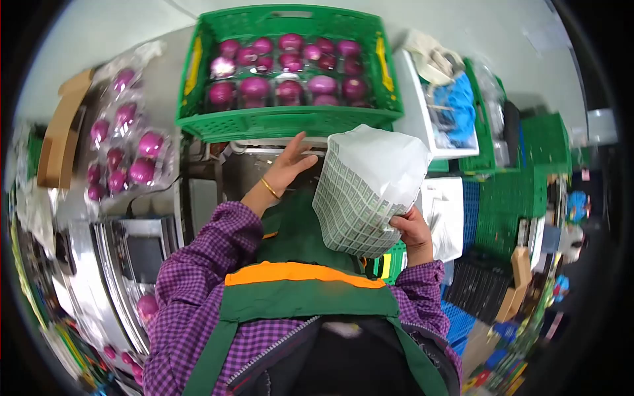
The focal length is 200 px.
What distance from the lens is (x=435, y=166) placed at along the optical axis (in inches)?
33.45

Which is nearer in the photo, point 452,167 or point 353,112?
point 353,112

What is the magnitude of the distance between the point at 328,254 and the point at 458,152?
0.591m

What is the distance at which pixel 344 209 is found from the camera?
1.289ft

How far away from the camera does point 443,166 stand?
32.82 inches

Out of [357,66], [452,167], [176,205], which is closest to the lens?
[176,205]

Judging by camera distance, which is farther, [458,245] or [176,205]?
[458,245]

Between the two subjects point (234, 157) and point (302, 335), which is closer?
point (302, 335)

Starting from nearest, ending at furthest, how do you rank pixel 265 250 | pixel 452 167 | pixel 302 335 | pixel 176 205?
pixel 302 335
pixel 265 250
pixel 176 205
pixel 452 167

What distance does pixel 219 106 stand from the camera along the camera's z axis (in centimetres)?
52.9

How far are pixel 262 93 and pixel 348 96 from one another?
0.901 feet

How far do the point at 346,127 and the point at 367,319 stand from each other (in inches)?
19.41

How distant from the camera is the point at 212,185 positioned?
2.555ft

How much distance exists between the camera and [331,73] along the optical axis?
0.609m

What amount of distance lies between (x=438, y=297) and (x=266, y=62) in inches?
31.45

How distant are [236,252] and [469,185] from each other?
176.7cm

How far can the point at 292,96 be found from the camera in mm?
571

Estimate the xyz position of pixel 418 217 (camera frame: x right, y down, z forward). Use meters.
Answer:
(0.198, 0.043, 0.350)

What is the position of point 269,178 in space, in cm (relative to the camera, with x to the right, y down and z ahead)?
(-8.6, -3.2, 38.1)

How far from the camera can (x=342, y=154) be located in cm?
38.5

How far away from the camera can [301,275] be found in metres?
0.239

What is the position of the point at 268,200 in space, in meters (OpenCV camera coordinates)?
(-0.090, 0.009, 0.390)

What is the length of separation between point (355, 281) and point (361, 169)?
191 millimetres
